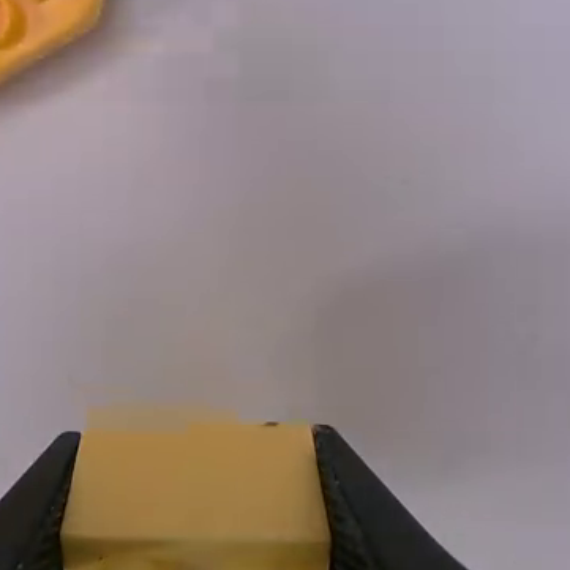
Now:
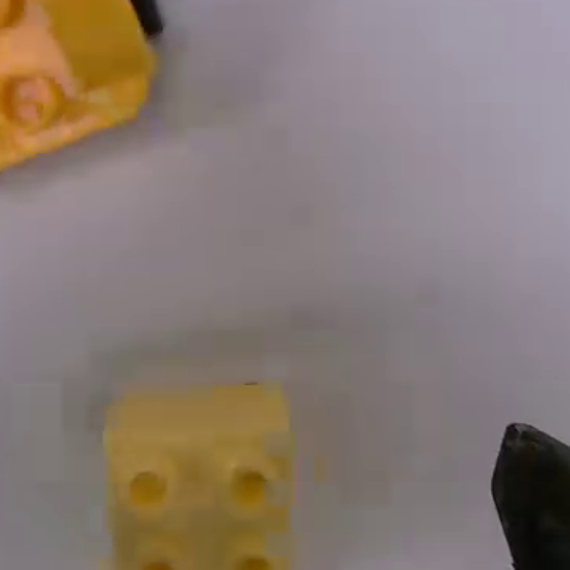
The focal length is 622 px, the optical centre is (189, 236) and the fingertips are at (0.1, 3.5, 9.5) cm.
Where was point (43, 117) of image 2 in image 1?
[9, 33]
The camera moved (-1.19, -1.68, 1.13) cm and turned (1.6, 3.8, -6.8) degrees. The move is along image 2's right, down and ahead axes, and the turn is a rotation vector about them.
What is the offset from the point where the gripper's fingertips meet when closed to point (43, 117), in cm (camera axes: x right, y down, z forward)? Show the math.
Match in image 1: (9, 33)
Lens distortion: small
With the camera's turn undone = (9, 33) rotated by (-1.6, -3.8, 6.8) degrees = (-10, 26)
Shift in y = 26 - 117 = -91 px
Pixels from centre = 26 - 236 = -210 px
Depth = (focal length * move down - pixels from centre * move ahead) / shift = (622 * (-1.68) - (-210) * 1.13) / (-91) = (-1044.96 - (-237.3)) / (-91) = -807.66 / (-91) = 8.9 cm
Right of the camera = (x - centre x) * depth / focal length = (43 - 189) * 8.9 / 622 = -2.1 cm
Down from the camera = (y - centre y) * depth / focal length = (117 - 236) * 8.9 / 622 = -1.7 cm
Offset = (right, down, depth) - fingertips = (-2.1, -1.7, 8.9) - (0.1, 3.5, 9.5) = (-2.2, -5.2, -0.6) cm
If I closed now, would that point be between the fingertips? no
